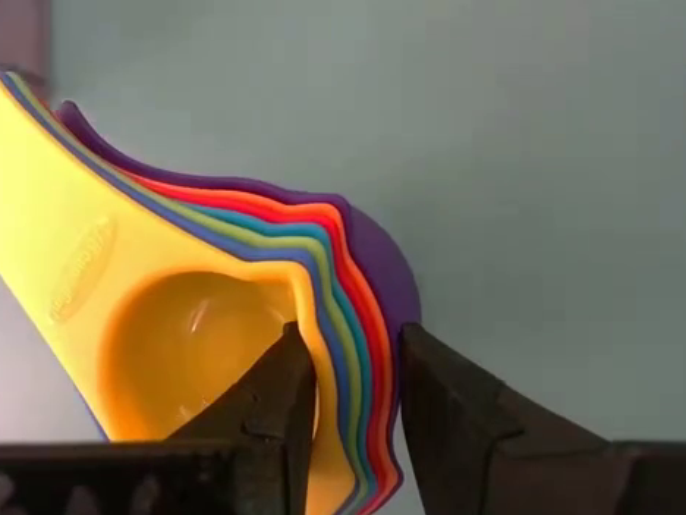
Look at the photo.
Prompt: Say the depth of the measuring cups at pixel x=205, y=286.
Response: The estimated depth of the measuring cups at pixel x=205, y=286 from the camera is 4.2 inches.

Prompt: Quick one: depth of pixel x=226, y=258?
Response: From the viewpoint of this photo, pixel x=226, y=258 is 3.7 inches away.

Prompt: What's the distance from my viewpoint to pixel x=115, y=248?
Response: The camera depth at pixel x=115, y=248 is 3.9 inches.

Prompt: What is the depth value of pixel x=414, y=468?
Response: The distance between the lens and pixel x=414, y=468 is 3.6 inches.

Prompt: Could you tell me how far apart pixel x=332, y=282 and the measuring cups at pixel x=205, y=286 really are?
Response: Straight-line distance, pixel x=332, y=282 to the measuring cups at pixel x=205, y=286: 1.2 inches.

